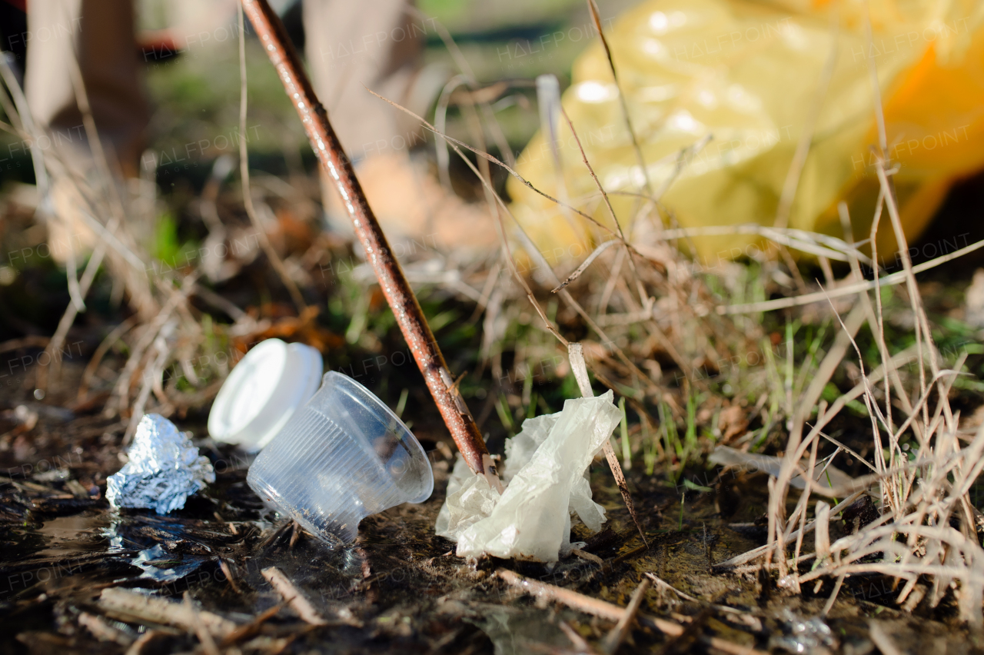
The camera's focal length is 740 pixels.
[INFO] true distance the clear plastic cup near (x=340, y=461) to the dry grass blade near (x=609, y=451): 0.120 meters
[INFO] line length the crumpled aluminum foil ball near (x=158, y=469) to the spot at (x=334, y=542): 0.100 meters
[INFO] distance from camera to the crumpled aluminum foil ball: 0.362 meters
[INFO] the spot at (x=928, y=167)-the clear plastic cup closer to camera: the clear plastic cup
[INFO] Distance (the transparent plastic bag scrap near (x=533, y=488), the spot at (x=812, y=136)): 0.340 meters
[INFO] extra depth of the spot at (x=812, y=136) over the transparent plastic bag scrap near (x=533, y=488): 0.195 meters
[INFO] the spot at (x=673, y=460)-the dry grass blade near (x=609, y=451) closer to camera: the dry grass blade near (x=609, y=451)
